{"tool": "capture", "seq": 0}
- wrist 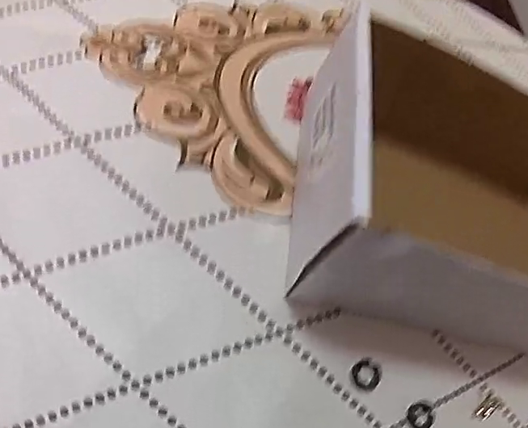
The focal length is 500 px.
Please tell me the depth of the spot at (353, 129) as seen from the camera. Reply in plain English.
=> Looking through the camera, the spot at (353, 129) is about 6.8 inches away.
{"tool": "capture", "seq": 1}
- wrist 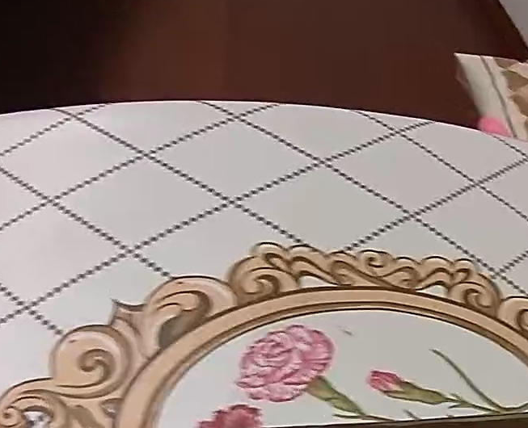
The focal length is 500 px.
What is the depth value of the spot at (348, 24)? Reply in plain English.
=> The image puts the spot at (348, 24) at a depth of 46.0 inches.
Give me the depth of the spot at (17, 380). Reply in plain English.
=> Along the camera's viewing axis, the spot at (17, 380) is 8.4 inches out.
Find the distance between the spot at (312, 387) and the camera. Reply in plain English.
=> As far as I can tell, the spot at (312, 387) is 8.9 inches from the camera.
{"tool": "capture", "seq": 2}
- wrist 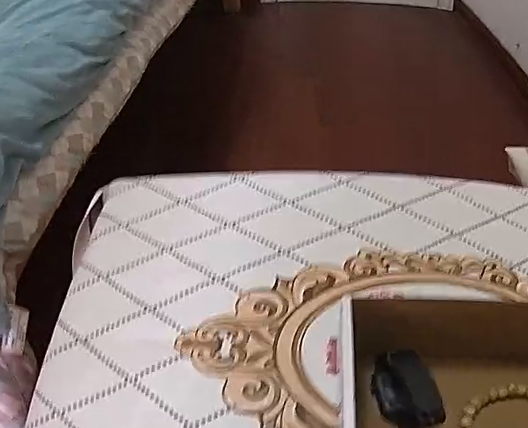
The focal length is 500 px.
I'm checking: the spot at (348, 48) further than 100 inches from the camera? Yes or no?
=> No
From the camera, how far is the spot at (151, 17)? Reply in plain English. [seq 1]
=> In camera coordinates, the spot at (151, 17) has a depth of 43.7 inches.
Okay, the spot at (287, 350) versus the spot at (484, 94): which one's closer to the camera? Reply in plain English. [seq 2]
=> Of the spot at (287, 350) and the spot at (484, 94), the one in front from the camera's view is the spot at (287, 350).
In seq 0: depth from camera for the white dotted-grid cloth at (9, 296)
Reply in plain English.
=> The depth of the white dotted-grid cloth at (9, 296) is 6.9 inches.
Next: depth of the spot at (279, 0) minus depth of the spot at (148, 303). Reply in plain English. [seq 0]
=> The front-to-back separation from the spot at (148, 303) back to the spot at (279, 0) is 5.0 inches.
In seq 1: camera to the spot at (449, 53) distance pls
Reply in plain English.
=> As far as I can tell, the spot at (449, 53) is 45.9 inches from the camera.
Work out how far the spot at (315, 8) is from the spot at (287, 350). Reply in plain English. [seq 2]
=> Going straight from the spot at (315, 8) to the spot at (287, 350) covers 86.3 inches.
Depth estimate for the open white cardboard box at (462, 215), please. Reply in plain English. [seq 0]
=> The image puts the open white cardboard box at (462, 215) at a depth of 10.4 inches.
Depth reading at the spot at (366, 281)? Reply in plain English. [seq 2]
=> The spot at (366, 281) is at a depth of 16.1 inches.
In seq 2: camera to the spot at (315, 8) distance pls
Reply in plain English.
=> In camera coordinates, the spot at (315, 8) has a depth of 88.2 inches.
